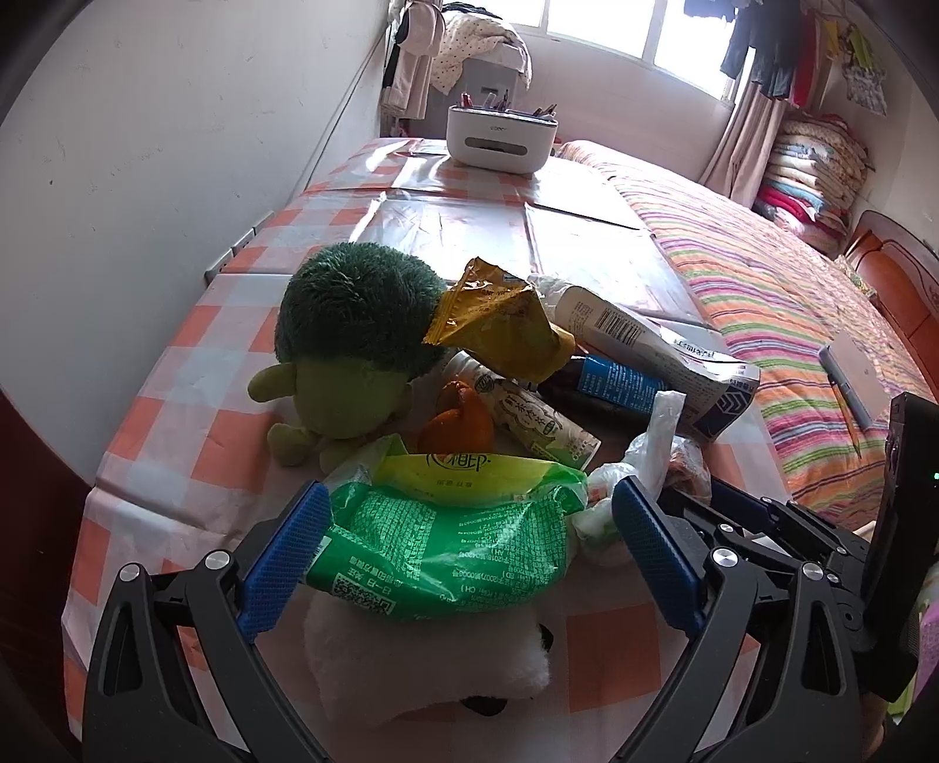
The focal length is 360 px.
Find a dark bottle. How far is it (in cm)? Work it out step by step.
Pixel: (594, 388)
Edges: (589, 418), (611, 360)
Span in pixels = sqrt((611 - 589)^2 + (418 - 360)^2) = 62 px
True span: about 4.0 cm
Depth = focal length * true span / span in pixels = 360 * 4.0 / 62 = 23.2 cm
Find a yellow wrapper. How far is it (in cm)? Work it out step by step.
Pixel: (493, 316)
Edges: (442, 296), (572, 352)
Span in pixels = sqrt((572 - 442)^2 + (352 - 296)^2) = 142 px
True span: about 7.2 cm
Depth = focal length * true span / span in pixels = 360 * 7.2 / 142 = 18.3 cm
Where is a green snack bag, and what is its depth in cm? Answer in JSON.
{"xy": [425, 536], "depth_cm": 12.6}
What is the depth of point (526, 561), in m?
0.118
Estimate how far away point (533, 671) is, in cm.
11.4
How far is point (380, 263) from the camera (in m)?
0.157
